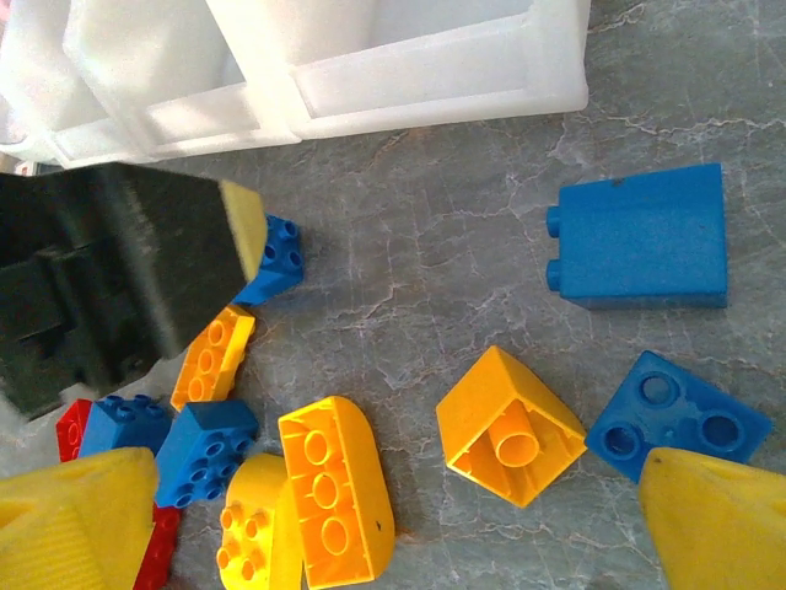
Suppose the blue lego at pixel column 642, row 239 was accidentally set down in the blue square brick at pixel column 209, row 441's spot. To return it, should it go left or right in this view?
right

In the camera view, does sliding the orange oblong brick at pixel column 509, row 433 away from the blue square brick at pixel column 209, row 441 mean moving it right or left?
right

Does moving the blue lego at pixel column 642, row 239 to the image centre require decreasing its x-coordinate?
yes

Cropping slivers off the image's upper edge, which object is lost sooner, the blue square brick at pixel column 209, row 441 or the blue lego at pixel column 642, row 239?
the blue lego

Would the blue square brick at pixel column 209, row 441 lead if the blue square brick at pixel column 209, row 441 and the orange oblong brick at pixel column 509, row 433 got reeled in toward the camera together?
no

